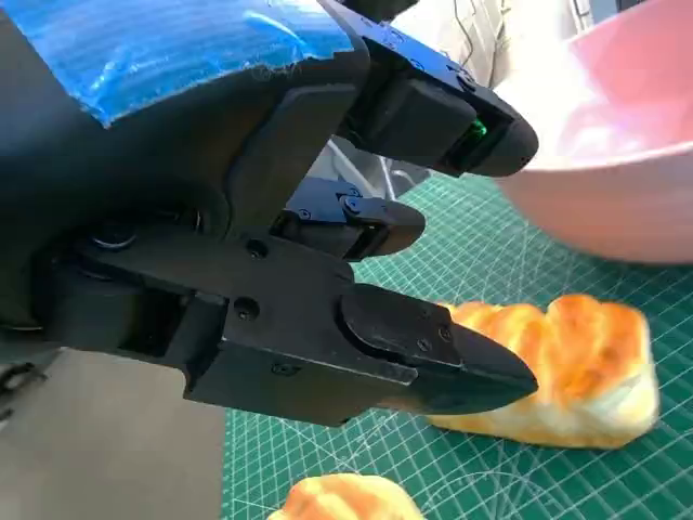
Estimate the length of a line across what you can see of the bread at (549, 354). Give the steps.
True span ≈ 6.0 cm
Edges: (539, 445), (556, 299)
Apparent span = sqrt((556 - 539)^2 + (445 - 299)^2) = 147 px
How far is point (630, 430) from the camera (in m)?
0.151
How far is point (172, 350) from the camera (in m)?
0.068
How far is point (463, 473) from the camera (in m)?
0.188
